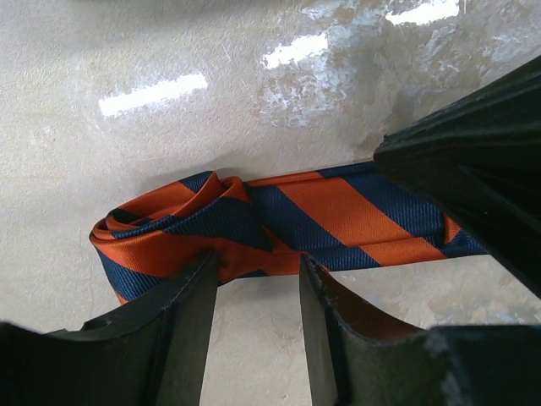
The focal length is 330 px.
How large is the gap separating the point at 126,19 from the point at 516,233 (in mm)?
171

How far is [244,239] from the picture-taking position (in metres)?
0.147

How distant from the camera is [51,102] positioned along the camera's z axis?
0.515 ft

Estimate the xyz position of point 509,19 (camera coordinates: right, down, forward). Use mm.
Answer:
(101, -81, 141)

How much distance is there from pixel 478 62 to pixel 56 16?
0.190 meters

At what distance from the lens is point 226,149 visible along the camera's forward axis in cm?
16.0

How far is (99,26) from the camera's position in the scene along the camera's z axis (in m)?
0.147

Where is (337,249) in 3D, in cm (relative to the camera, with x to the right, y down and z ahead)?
(3.0, 2.2, 16.3)

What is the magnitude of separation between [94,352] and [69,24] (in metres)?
0.159

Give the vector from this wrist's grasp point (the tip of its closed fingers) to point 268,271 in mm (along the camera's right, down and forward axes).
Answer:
(4, 10, 23)

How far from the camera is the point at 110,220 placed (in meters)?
0.137

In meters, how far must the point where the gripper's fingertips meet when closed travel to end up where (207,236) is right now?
0.026

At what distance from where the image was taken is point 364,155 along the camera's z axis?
0.159 metres

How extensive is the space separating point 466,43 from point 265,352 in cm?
18.8

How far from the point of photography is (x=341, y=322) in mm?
74

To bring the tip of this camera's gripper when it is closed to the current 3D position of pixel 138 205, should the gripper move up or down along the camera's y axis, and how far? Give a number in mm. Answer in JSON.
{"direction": "up", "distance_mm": 25}

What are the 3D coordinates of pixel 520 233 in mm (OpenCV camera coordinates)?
(67, 8, 89)

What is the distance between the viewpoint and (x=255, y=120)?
0.156 metres

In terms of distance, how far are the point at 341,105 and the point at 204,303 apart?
4.14 inches

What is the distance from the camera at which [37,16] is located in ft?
0.481

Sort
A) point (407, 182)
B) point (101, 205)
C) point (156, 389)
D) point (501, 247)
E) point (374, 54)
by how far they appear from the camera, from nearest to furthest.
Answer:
1. point (156, 389)
2. point (501, 247)
3. point (407, 182)
4. point (374, 54)
5. point (101, 205)

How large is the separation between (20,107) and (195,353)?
14.7 centimetres

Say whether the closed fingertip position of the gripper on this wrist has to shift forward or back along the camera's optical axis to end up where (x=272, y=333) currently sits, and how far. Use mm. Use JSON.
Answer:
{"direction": "forward", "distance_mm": 41}

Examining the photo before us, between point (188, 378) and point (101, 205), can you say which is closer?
point (188, 378)

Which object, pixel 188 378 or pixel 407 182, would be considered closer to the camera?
pixel 188 378

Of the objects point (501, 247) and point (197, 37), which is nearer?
point (501, 247)

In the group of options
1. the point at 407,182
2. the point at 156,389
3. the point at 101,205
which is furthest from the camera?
the point at 101,205
